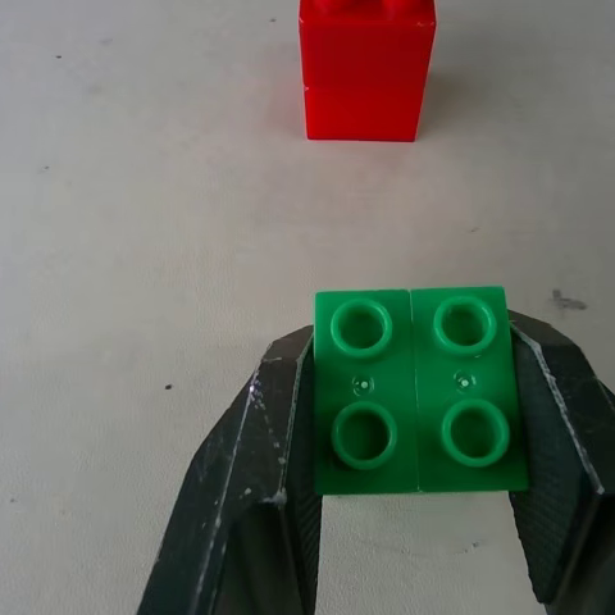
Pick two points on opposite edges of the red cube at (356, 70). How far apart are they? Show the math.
Actual span ~ 3.2 cm
Endpoints: (303, 70), (427, 70)
Span in pixels = 427 - 303 = 124 px
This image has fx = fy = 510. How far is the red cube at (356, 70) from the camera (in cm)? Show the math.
Distance = focal length * actual span / span in pixels = 510 * 3.2 / 124 = 13.2 cm
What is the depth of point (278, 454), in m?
0.064
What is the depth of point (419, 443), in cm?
7.8
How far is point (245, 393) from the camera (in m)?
0.075
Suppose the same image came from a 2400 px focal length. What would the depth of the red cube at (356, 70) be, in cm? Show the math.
Distance = focal length * actual span / span in pixels = 2400 * 3.2 / 124 = 61.9 cm
